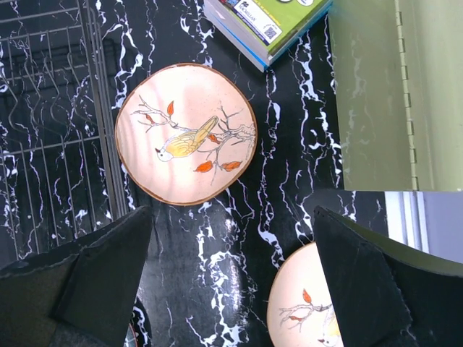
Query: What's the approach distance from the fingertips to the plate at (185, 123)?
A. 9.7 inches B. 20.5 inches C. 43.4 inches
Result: A. 9.7 inches
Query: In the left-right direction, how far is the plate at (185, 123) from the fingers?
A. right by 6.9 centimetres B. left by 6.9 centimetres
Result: B. left by 6.9 centimetres
